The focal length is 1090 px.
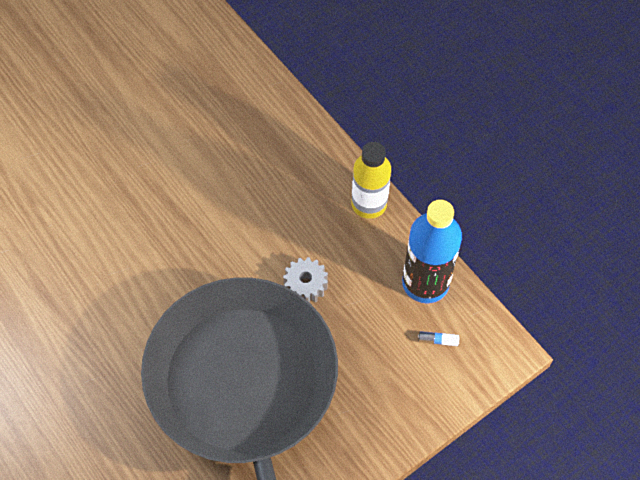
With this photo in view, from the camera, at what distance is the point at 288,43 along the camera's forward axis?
2756 millimetres

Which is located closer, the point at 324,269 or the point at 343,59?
the point at 324,269

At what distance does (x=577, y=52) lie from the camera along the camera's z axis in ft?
9.012

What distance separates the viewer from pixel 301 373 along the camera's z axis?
1373 mm

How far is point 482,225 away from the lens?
8.273 feet

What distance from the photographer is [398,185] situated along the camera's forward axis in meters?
2.569

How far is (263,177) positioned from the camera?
1507 mm

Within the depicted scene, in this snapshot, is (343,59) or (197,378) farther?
(343,59)

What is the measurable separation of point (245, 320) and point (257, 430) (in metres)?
0.147

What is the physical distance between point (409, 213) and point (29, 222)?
1.681 ft

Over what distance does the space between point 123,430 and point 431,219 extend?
457mm

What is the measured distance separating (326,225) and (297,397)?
24.6cm

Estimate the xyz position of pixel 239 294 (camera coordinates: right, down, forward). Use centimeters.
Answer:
(-10.3, 7.0, 139.9)

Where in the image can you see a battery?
(438,338)

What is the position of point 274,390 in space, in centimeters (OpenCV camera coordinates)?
(-5.7, 18.7, 136.2)

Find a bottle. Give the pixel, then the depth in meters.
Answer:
[371,181], 1.394 meters

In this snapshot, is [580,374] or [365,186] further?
[580,374]

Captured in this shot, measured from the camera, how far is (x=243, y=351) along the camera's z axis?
1.386 metres

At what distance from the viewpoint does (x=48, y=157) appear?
4.988 feet
